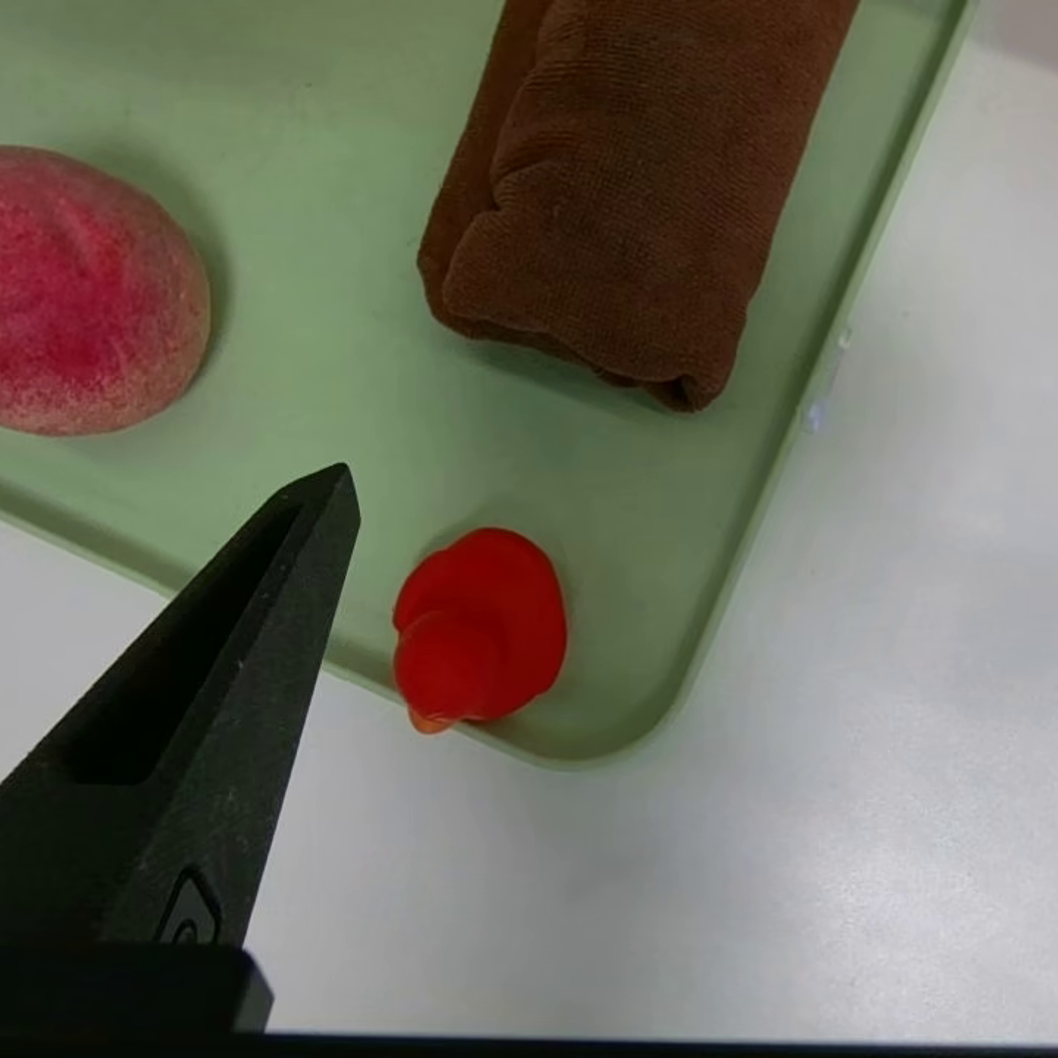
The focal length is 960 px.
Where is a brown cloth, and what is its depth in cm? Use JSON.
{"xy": [632, 141], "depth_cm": 20.5}
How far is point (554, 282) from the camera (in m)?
0.21
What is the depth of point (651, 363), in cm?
22.4
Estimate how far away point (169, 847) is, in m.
0.07
